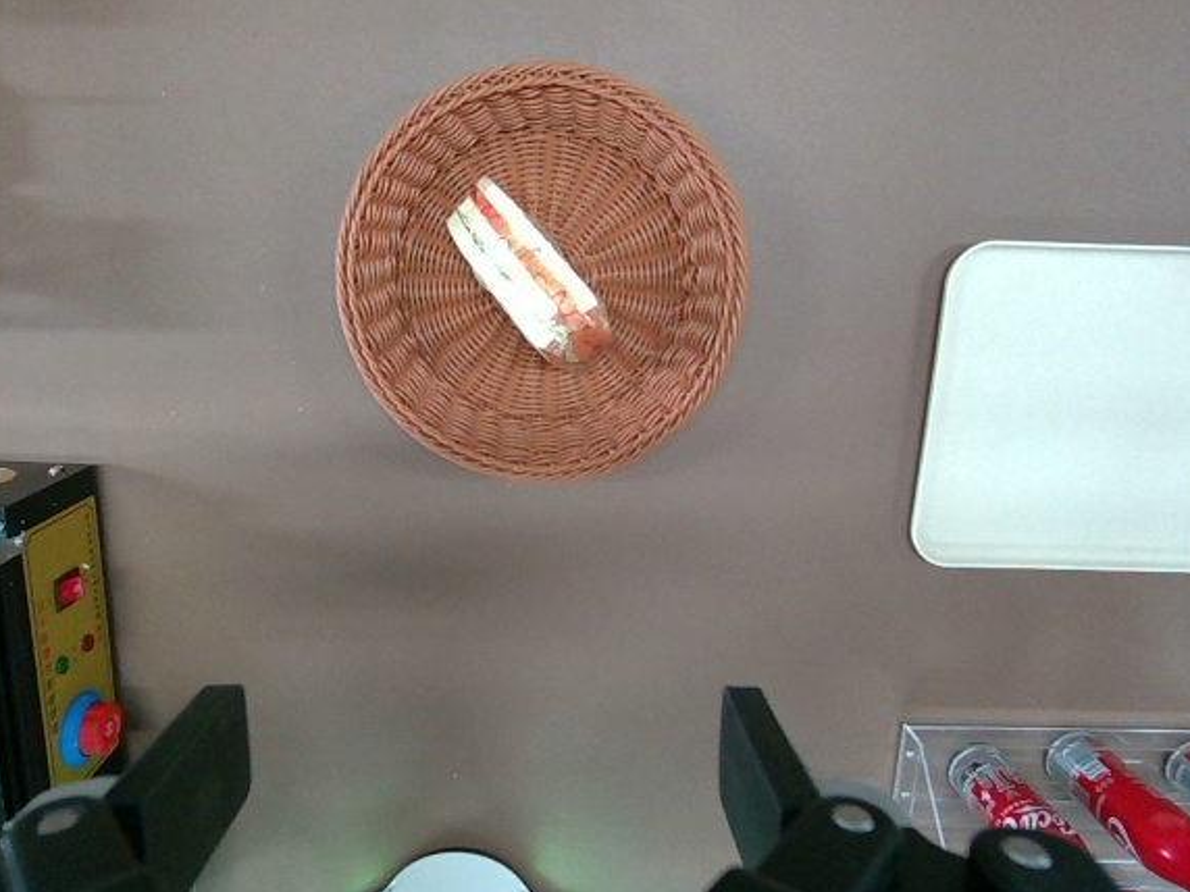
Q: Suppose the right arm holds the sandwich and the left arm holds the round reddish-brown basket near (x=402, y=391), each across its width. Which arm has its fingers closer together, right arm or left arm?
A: right arm
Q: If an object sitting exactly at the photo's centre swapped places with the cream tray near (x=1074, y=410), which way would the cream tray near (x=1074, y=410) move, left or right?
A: left
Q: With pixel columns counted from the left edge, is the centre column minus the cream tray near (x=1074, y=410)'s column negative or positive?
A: negative
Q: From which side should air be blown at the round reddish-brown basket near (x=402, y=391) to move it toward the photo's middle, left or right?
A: left
